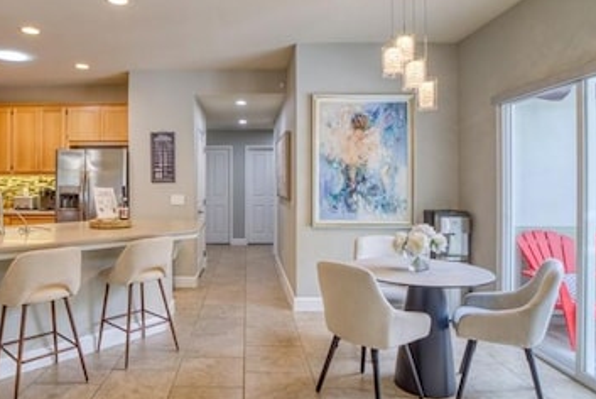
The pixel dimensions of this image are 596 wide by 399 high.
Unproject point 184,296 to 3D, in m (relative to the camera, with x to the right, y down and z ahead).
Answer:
(-1.30, 1.08, 4.78)

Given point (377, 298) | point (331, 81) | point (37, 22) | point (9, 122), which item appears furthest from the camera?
point (9, 122)

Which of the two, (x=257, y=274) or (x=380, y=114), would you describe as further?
(x=257, y=274)

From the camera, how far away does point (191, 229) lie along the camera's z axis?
11.5 ft

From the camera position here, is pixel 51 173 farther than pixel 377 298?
Yes

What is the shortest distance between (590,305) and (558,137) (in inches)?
45.4

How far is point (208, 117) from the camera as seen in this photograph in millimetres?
7145

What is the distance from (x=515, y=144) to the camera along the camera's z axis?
12.7 ft

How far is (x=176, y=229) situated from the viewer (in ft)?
11.1

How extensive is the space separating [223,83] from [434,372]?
378 centimetres

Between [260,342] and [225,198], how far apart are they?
559cm

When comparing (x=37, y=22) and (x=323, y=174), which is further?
(x=323, y=174)

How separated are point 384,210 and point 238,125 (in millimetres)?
4602

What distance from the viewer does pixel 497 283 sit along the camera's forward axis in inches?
157

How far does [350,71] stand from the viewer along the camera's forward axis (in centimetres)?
434

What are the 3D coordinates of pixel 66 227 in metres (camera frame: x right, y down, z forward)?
(-1.93, 0.23, 3.36)

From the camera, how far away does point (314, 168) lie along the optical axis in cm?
434

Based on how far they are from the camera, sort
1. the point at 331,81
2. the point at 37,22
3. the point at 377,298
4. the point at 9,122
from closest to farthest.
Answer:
the point at 377,298, the point at 37,22, the point at 331,81, the point at 9,122

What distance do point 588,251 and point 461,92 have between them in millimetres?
1971

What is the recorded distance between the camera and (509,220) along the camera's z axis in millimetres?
3900

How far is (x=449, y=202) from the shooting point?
457 centimetres

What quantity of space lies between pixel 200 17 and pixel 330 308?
2448 millimetres

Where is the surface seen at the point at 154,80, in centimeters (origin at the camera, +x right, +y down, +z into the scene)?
(-176, -145, 498)
